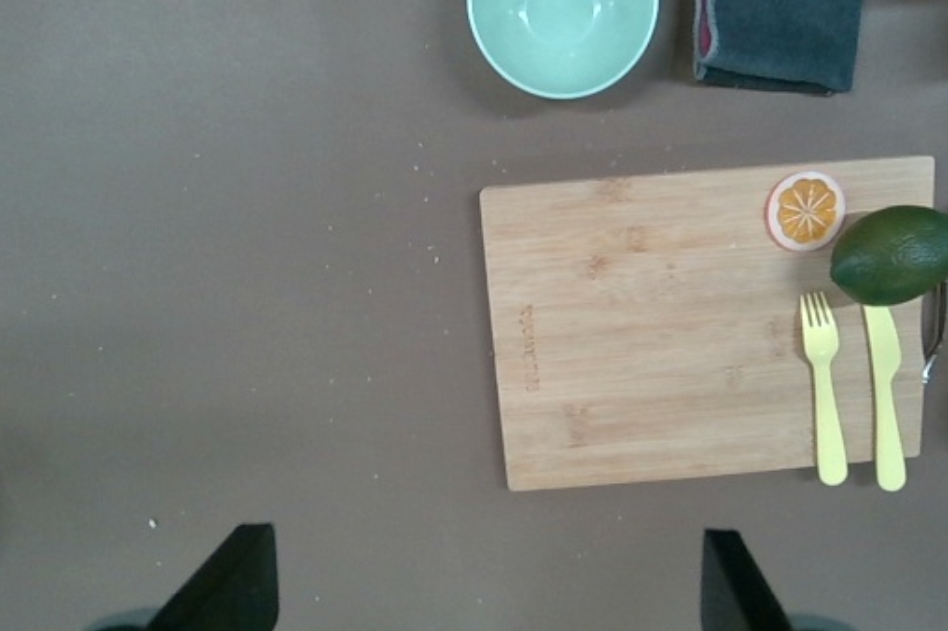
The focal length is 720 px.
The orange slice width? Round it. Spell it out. Six centimetres
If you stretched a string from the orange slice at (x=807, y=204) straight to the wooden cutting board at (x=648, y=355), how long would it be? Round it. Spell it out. Sixteen centimetres
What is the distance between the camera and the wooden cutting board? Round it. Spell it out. Fifty-five centimetres
